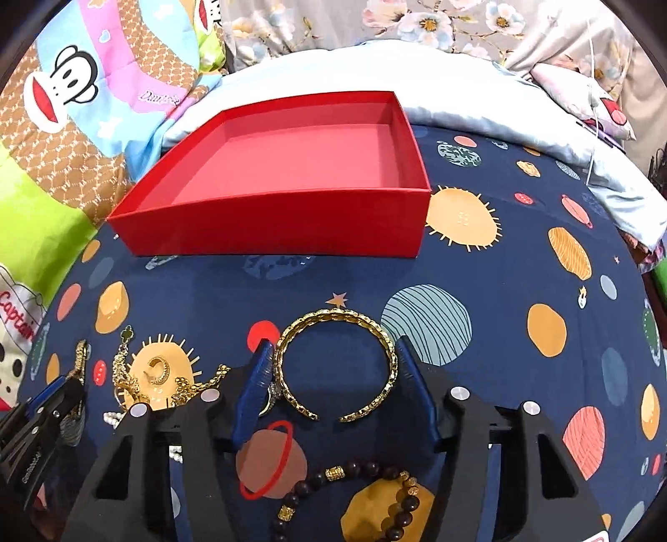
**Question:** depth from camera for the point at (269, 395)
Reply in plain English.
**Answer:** It's roughly 11.2 cm from the lens.

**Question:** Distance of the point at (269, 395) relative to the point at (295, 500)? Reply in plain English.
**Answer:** 5.3 cm or so.

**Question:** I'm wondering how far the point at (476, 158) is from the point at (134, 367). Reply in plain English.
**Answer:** Looks like 36.1 cm.

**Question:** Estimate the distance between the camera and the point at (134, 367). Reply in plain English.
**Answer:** Roughly 12.4 cm from the viewpoint.

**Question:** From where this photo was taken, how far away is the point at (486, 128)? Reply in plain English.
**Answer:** 25.8 cm, roughly.

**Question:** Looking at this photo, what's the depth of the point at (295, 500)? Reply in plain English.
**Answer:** Around 8.1 cm.

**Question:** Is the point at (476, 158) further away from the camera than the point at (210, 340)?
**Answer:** yes

